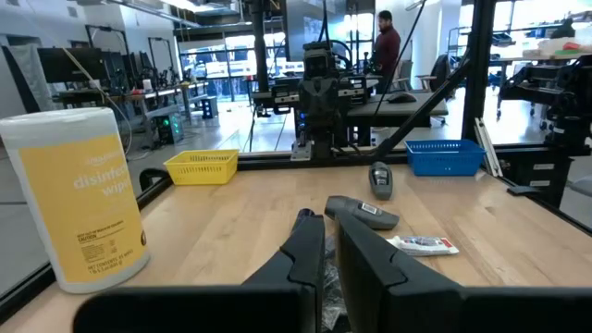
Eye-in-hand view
claw alignment to the toothpaste tube (cm; positive means left and down) ... [-14.6, +17.1]
depth at the toothpaste tube (cm) ... 39.1
